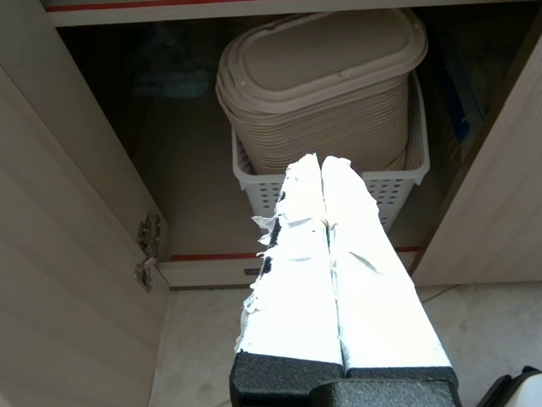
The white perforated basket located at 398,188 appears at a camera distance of 56.3cm.
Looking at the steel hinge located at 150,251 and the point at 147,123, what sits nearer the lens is the steel hinge located at 150,251.
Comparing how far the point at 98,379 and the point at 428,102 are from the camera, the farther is the point at 428,102.
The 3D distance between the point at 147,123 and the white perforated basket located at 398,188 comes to 55.7cm.
